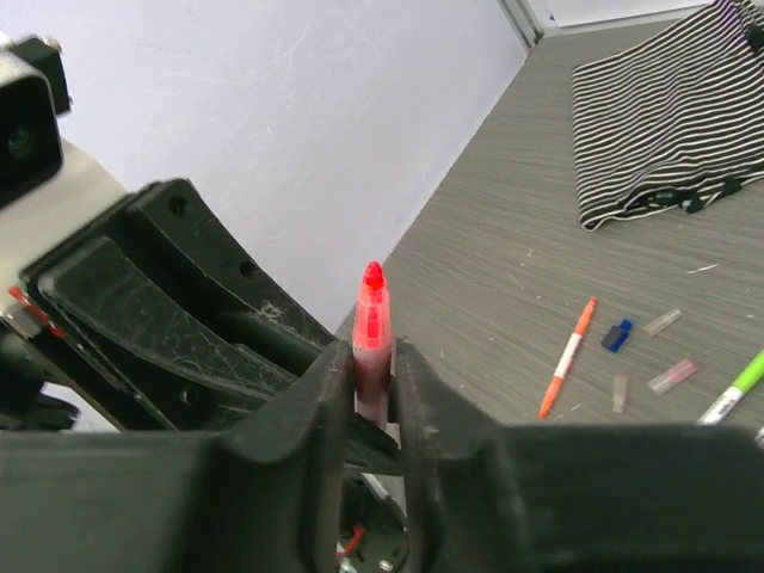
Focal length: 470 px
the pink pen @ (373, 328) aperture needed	1.1 centimetres.
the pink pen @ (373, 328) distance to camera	12.2 centimetres.
